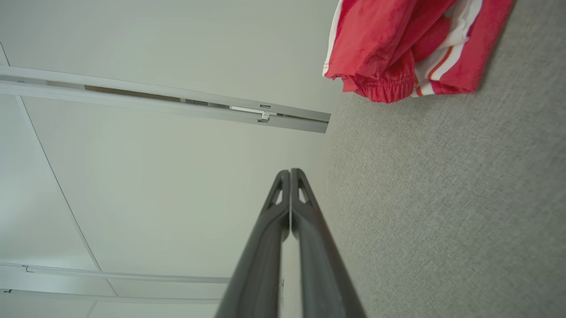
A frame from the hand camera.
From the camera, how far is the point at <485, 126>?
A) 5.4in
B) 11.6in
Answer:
A
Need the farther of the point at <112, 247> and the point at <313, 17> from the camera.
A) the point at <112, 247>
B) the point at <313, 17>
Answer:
A
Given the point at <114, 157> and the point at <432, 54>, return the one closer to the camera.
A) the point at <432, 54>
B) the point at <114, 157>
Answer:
A
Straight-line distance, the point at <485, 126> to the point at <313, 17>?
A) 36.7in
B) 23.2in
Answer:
B
